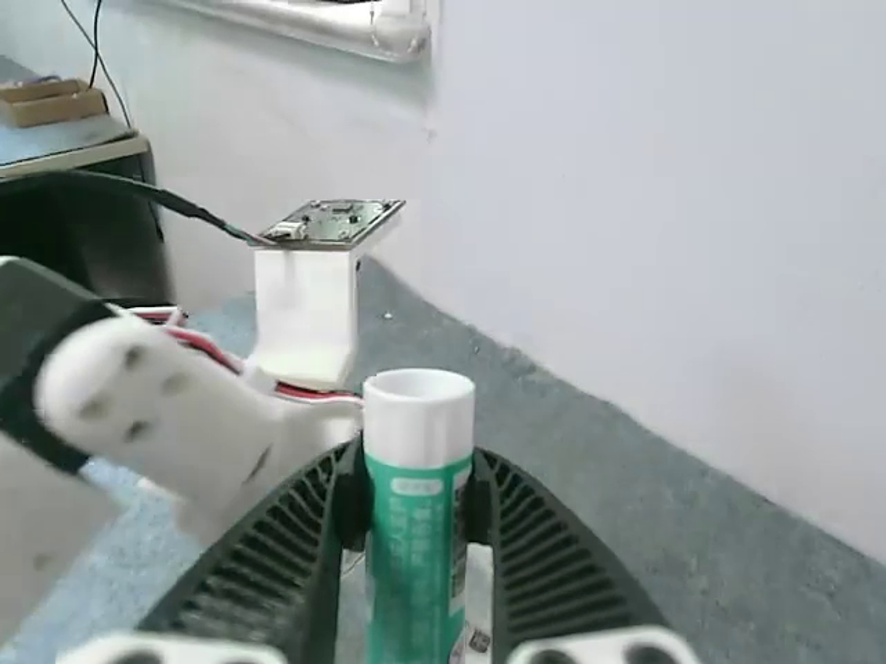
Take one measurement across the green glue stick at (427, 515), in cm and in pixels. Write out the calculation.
True size ≈ 1.7 cm
Edge pixels: (371, 515), (463, 515)
Size in the image = 463 − 371 = 92 px
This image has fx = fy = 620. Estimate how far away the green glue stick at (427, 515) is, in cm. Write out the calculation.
Depth = focal length × true size / size in the image = 620 × 1.7 / 92 = 11.5 cm
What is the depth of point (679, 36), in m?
0.393
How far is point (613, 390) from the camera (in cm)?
53.3
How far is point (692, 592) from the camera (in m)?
0.398
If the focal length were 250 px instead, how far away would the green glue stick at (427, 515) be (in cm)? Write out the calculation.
Depth = focal length × true size / size in the image = 250 × 1.7 / 92 = 4.6 cm
